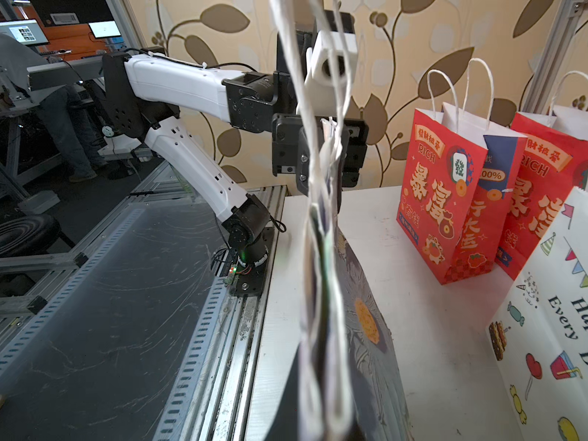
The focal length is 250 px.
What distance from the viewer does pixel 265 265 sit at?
23.02 inches

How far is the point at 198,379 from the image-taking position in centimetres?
42.6

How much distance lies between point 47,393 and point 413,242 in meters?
0.734

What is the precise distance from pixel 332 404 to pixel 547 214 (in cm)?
49.5

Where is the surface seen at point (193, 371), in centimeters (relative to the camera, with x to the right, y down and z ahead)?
(-16.6, 23.7, 43.6)

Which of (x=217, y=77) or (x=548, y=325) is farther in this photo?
(x=217, y=77)

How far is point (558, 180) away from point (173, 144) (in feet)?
2.083

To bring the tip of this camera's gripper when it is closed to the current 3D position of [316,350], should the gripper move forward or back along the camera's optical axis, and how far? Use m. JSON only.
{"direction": "back", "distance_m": 0.018}

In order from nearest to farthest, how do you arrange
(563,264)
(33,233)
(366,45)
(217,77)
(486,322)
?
1. (563,264)
2. (217,77)
3. (486,322)
4. (366,45)
5. (33,233)

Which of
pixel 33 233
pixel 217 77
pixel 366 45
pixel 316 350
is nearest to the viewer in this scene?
pixel 316 350

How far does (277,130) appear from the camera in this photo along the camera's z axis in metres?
0.246

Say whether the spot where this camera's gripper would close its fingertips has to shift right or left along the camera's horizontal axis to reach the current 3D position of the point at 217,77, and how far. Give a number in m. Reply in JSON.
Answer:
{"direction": "left", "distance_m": 0.107}

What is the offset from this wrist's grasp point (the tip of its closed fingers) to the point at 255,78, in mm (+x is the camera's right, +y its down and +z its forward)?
(-56, -218, 223)

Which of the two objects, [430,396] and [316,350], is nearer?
[316,350]

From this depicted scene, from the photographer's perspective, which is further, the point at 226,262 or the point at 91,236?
the point at 91,236

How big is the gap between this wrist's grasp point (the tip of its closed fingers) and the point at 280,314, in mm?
413

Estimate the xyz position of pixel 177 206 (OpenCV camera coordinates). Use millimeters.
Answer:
(-382, -44, 857)

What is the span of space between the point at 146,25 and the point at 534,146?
2.876 feet

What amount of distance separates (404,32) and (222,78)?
51.0 cm

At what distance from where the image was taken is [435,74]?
0.617 metres

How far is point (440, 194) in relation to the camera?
0.433 m

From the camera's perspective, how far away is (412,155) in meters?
0.514

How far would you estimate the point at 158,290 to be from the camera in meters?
0.590

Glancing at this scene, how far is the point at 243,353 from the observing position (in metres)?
0.444

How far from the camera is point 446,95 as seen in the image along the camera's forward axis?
642 mm

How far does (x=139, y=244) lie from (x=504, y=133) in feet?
2.816

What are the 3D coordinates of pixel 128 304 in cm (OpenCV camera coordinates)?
(-35.6, 17.1, 57.5)
